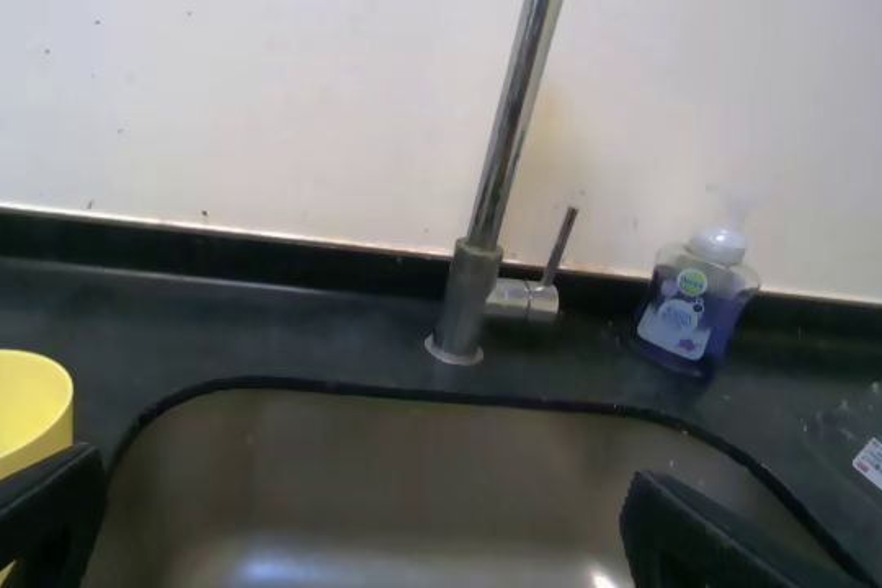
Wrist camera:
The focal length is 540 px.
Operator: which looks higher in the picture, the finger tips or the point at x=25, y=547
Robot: The finger tips.
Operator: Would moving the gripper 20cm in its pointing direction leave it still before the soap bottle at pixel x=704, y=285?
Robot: Yep.
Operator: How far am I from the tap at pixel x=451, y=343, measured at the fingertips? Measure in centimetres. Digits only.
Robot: 32.5
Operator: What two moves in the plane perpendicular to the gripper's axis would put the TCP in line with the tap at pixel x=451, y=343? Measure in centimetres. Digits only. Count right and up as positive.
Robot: 6.3, -15.1
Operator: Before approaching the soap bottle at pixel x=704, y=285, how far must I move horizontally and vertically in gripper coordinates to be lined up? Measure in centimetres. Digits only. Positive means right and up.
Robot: 26.5, -11.4
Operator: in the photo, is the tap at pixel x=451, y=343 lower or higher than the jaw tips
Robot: Higher.
